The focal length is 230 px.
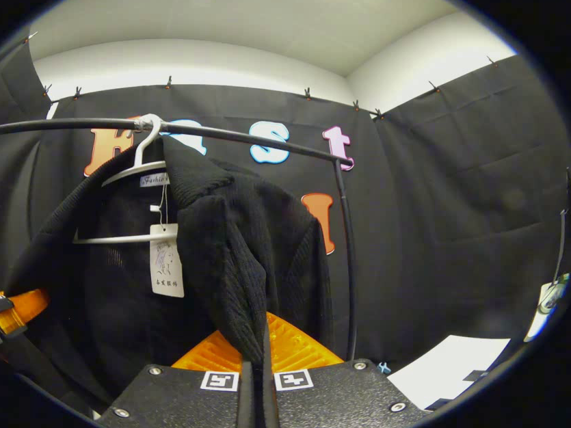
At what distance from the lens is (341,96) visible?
1945 millimetres

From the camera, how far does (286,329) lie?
0.386ft

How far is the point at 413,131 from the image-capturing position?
115.5cm

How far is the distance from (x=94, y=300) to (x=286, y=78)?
2.12 metres

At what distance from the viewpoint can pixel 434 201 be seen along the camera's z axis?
3.456ft

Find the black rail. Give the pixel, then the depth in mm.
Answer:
(235, 135), 341 mm

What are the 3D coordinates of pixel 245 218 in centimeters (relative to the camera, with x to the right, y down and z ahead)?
(-3.6, 0.5, 19.4)

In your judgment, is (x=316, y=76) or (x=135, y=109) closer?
(x=135, y=109)

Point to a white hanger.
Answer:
(134, 169)

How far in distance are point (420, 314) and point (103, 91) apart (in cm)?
230.5

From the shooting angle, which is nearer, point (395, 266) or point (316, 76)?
point (395, 266)

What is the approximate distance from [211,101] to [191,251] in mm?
1107

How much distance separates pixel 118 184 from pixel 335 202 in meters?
0.95

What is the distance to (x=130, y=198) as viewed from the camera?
225 millimetres

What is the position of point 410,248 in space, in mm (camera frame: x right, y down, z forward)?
(763, 232, 1151)

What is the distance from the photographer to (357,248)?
1.07 meters

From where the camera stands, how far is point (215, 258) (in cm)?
12.8

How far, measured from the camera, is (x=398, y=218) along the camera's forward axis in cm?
123.5

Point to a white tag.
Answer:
(166, 269)
